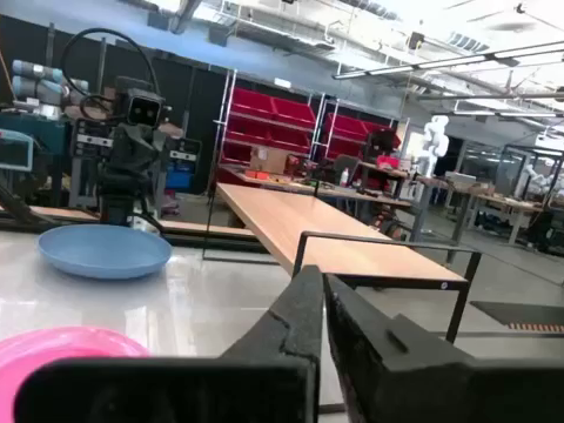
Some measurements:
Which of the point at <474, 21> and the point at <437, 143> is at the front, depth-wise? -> The point at <437, 143>.
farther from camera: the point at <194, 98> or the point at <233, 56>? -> The point at <233, 56>.
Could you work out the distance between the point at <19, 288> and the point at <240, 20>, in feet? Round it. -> 15 ft.
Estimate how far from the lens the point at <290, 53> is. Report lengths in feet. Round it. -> 16 ft.
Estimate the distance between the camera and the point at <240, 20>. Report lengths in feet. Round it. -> 15 ft.
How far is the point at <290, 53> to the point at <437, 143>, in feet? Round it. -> 8 ft.
